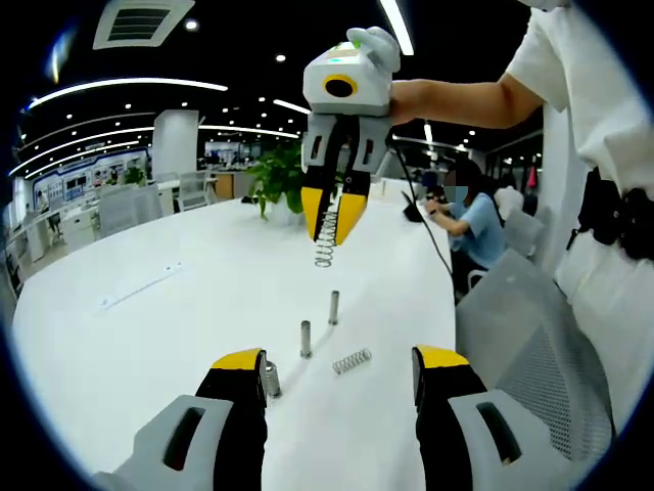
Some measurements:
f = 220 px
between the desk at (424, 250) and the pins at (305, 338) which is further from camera The desk
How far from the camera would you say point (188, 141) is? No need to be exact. ~412 cm
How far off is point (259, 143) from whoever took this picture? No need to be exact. ~546 cm
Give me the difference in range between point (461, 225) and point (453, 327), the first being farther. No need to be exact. ~54 cm
